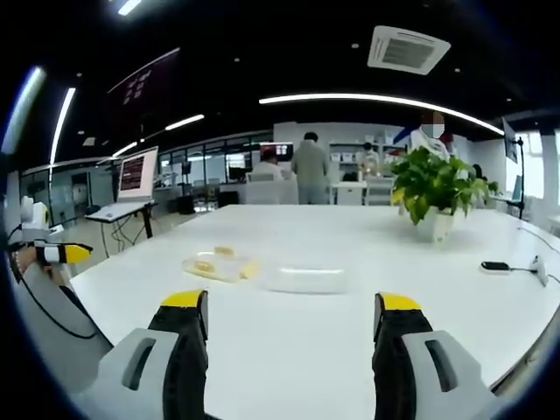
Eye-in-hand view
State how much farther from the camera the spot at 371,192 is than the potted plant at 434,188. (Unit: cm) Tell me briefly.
By about 243 cm.
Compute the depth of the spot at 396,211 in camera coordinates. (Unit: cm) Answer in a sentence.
I'd say 97 cm.
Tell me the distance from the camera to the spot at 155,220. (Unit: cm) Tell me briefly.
Maybe 383 cm.
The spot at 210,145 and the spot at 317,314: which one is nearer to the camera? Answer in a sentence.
The spot at 317,314 is nearer.
